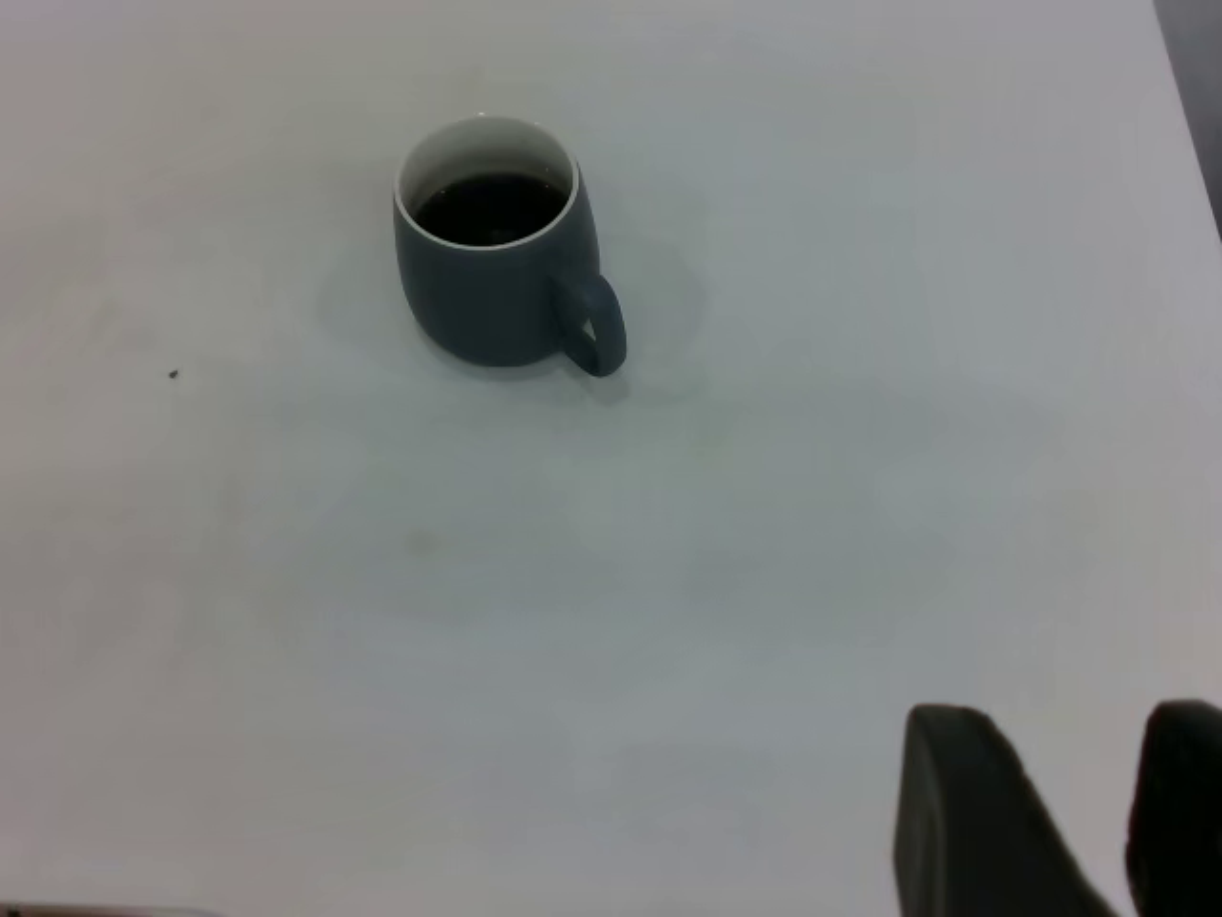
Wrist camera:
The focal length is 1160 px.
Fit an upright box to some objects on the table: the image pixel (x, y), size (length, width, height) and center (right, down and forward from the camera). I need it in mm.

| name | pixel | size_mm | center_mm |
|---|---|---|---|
| dark gray mug | [541, 295] | [124, 89, 81] | [-52, -92, 545] |

